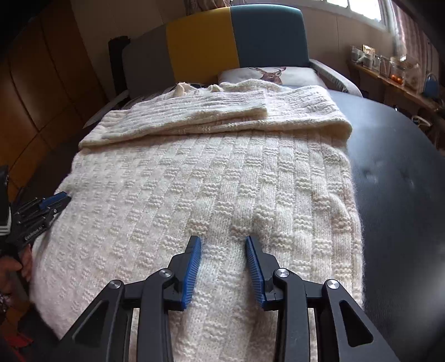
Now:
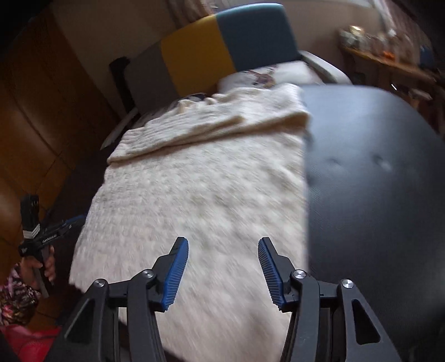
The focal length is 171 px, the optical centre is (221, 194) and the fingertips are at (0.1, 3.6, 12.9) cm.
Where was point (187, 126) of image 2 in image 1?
[185, 112]
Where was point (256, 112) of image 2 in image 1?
[280, 109]
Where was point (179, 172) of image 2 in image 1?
[168, 170]
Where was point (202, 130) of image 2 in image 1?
[206, 119]
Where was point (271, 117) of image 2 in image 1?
[300, 116]
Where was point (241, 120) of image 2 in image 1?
[263, 115]
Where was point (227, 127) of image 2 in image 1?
[242, 120]
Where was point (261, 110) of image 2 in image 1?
[286, 108]
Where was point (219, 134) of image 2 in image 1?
[229, 128]
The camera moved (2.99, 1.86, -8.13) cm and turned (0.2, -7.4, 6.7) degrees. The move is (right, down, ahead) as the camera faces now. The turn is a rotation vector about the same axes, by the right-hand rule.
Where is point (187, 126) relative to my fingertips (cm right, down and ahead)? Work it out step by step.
Match in image 1: (185, 112)
Lens distortion: too large to triangulate
Depth ≈ 32.2 cm
Right of the camera ≈ -7.0 cm
Down from the camera ≈ -13.7 cm
Offset = (right, down, depth) − fingertips = (-7.0, -13.7, 32.2) − (0.1, 3.6, 12.9) = (-7.1, -17.3, 19.3) cm
Between the fingers? no
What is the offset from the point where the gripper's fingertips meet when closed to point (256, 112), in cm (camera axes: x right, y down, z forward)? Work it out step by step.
Match in image 1: (280, 109)
Lens distortion: noticeable, but triangulation still works here
Without the rotation = (280, 109) rotated by (-0.2, 7.4, -6.7) degrees = (295, 97)
Disparity in x = 295 − 256 = 39 px
Pixels from centre = 295 − 221 = 74 px
Depth = (focal length × move right − pixels from centre × move ahead) ÷ disparity = (171 × 2.99 − 74 × (-8.13)) ÷ 39 = (511.29 − (-601.62)) ÷ 39 = 1112.91 ÷ 39 = 28.5 cm
Right of the camera ≈ 6.4 cm
Down from the camera ≈ -15.1 cm
Offset = (right, down, depth) − fingertips = (6.4, -15.1, 28.5) − (0.1, 3.6, 12.9) = (6.3, -18.7, 15.6) cm
Between the fingers? no
